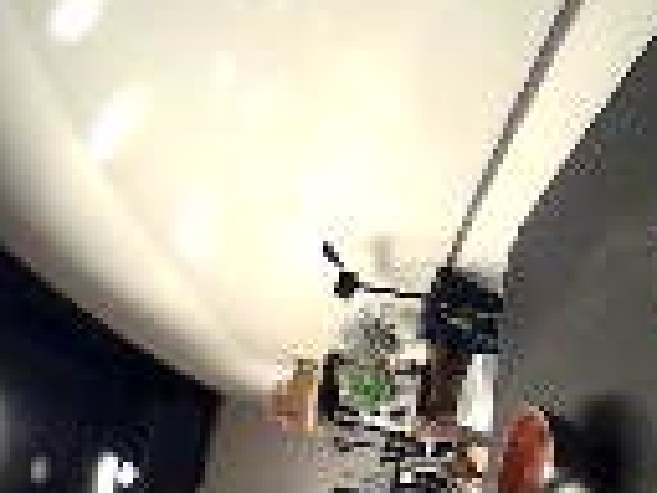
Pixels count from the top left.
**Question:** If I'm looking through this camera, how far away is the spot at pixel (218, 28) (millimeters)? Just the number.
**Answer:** 826

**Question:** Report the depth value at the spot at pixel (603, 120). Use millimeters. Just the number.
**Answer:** 600

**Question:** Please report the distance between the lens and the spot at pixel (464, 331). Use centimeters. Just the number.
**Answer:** 158.8

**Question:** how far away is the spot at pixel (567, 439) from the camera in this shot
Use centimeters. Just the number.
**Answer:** 32.5

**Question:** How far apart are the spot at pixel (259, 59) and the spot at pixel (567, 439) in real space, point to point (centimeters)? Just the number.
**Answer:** 91.4

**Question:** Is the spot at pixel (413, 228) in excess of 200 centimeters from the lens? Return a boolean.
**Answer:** False

